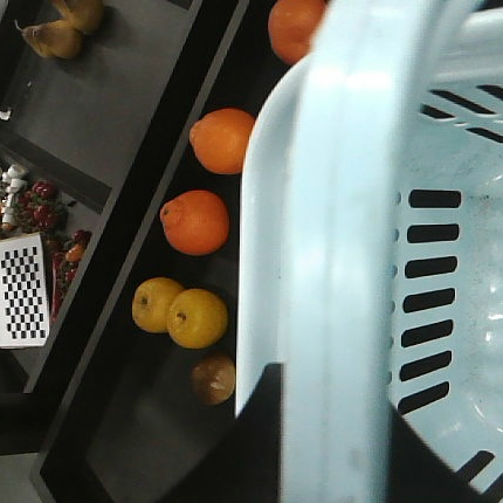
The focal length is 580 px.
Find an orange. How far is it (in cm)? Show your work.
Position in the image: (194, 216)
Endpoints: (164, 231), (227, 214)
Apparent size = sqrt((227 - 164)^2 + (231 - 214)^2) = 65 px
Actual size ≈ 8.9 cm
Distance from the camera = focal length * actual size / apparent size = 580 * 8.9 / 65 = 79.4 cm
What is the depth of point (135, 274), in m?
0.861
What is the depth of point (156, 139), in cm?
90.6
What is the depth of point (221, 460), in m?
0.079
